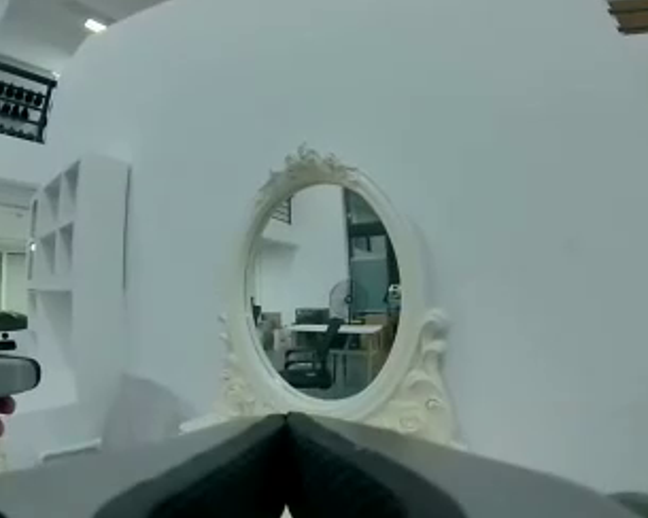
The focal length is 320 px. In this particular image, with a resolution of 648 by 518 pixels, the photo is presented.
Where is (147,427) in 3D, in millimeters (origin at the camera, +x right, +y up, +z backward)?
(-641, -633, -995)

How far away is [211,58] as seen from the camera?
3.715 feet

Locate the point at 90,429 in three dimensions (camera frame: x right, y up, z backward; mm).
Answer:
(-1021, -771, -1100)

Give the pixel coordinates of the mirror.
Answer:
[321, 279]

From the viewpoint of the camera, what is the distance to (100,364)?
3.940 feet

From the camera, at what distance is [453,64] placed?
687mm

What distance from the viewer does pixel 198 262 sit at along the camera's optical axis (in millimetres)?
1052

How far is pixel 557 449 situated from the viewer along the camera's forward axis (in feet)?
1.768

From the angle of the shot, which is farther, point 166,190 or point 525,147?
point 166,190

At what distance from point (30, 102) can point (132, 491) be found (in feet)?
14.577

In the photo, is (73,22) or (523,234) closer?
(523,234)

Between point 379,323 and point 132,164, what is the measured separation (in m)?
1.383

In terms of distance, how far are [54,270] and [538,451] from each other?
2.062 meters

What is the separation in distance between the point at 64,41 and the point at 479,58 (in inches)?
233.17

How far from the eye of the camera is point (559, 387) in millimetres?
555

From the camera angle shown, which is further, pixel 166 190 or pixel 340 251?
pixel 166 190

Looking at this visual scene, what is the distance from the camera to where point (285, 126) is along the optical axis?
90.6cm

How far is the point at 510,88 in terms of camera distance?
2.060ft
